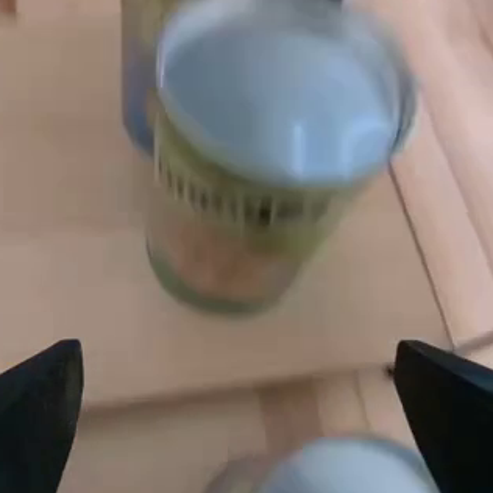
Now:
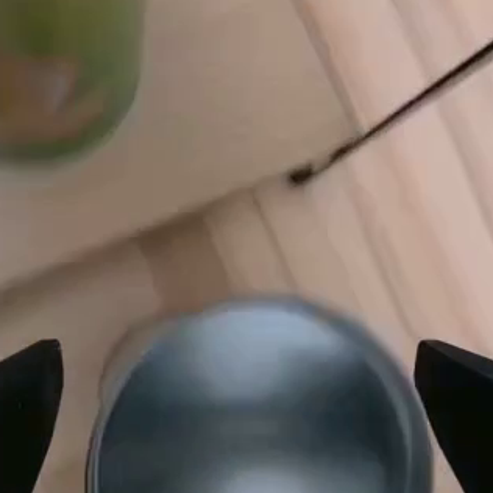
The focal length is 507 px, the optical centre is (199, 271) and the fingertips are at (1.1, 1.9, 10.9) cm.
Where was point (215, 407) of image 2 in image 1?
out of view
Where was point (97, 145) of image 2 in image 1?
[259, 313]
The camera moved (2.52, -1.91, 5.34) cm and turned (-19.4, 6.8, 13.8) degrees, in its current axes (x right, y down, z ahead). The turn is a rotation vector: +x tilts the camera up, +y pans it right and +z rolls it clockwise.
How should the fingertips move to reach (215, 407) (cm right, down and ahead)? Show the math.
In image 1: out of view, so can't triangulate
Depth by eye: about 10.3 cm
Right of the camera = (x - centre x) * depth / focal length = (215 - 199) * 10.3 / 507 = 0.3 cm
Down from the camera = (y - centre y) * depth / focal length = (407 - 271) * 10.3 / 507 = 2.8 cm
Offset = (right, down, depth) - fingertips = (0.3, 2.8, 10.3) - (1.1, 1.9, 10.9) = (-0.8, 0.9, -0.6) cm
If I closed now, would that point be between the fingertips? yes
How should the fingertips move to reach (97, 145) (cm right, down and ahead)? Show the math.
In image 1: (259, 313)
Lens distortion: small
Corrected for the turn = (259, 313) rotated by (19.4, -6.8, -13.8) degrees = (187, 131)
Parallax in x = 187 - 97 = 90 px
Pixels from centre = 187 - 199 = -12 px
Depth = (focal length * move right - pixels from centre * move ahead) / parallax = (507 * 2.52 - (-12) * 5.34) / 90 = (1277.64 - (-64.08)) / 90 = 1341.72 / 90 = 14.9 cm
Right of the camera = (x - centre x) * depth / focal length = (97 - 199) * 14.9 / 507 = -3.0 cm
Down from the camera = (y - centre y) * depth / focal length = (145 - 271) * 14.9 / 507 = -3.7 cm
Offset = (right, down, depth) - fingertips = (-3.0, -3.7, 14.9) - (1.1, 1.9, 10.9) = (-4.1, -5.6, 4.0) cm
If I closed now, would that point be between the fingertips? no
